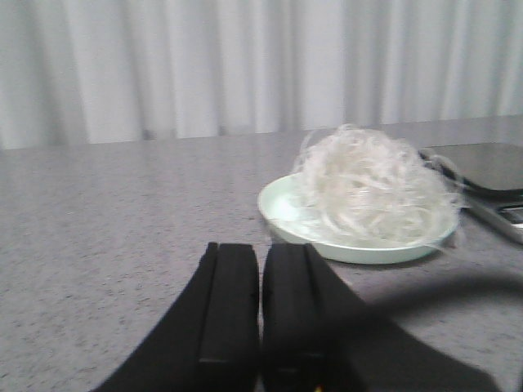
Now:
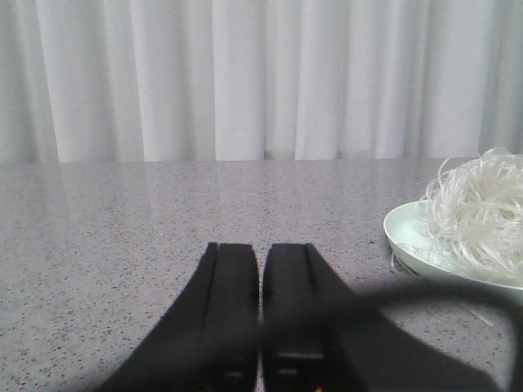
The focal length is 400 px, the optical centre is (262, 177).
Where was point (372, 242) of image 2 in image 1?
[251, 218]
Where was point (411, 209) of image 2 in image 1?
[285, 183]
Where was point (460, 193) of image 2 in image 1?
[321, 167]
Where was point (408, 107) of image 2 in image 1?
[282, 82]
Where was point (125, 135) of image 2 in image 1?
out of view
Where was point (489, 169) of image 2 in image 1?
[344, 143]
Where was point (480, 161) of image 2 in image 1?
[335, 136]
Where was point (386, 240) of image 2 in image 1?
[262, 215]
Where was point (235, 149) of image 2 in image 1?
[112, 130]
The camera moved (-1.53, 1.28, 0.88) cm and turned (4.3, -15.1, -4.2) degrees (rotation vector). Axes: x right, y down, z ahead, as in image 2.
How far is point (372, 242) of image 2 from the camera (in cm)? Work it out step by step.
Same point in image 1: (251, 218)
Lens distortion: small
Without the rotation = (251, 218) rotated by (-4.3, 15.1, 4.2) degrees = (354, 253)
Disparity in x = 354 - 372 = -18 px
Pixels from centre = 354 - 262 = 92 px
Depth = (focal length × move right - pixels from centre × move ahead) / disparity = (400 × (-1.53) - 92 × 0.88) / (-18) = (-612 - 80.96) / (-18) = -692.96 / (-18) = 38.5 cm
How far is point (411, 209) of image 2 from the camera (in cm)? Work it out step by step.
Same point in image 1: (285, 183)
Lens distortion: small
Without the rotation = (285, 183) rotated by (-4.3, 15.1, 4.2) degrees = (394, 220)
Disparity in x = 394 - 411 = -17 px
Pixels from centre = 394 - 262 = 132 px
Depth = (focal length × move right - pixels from centre × move ahead) / disparity = (400 × (-1.53) - 132 × 0.88) / (-17) = (-612 - 116.16) / (-17) = -728.16 / (-17) = 42.8 cm
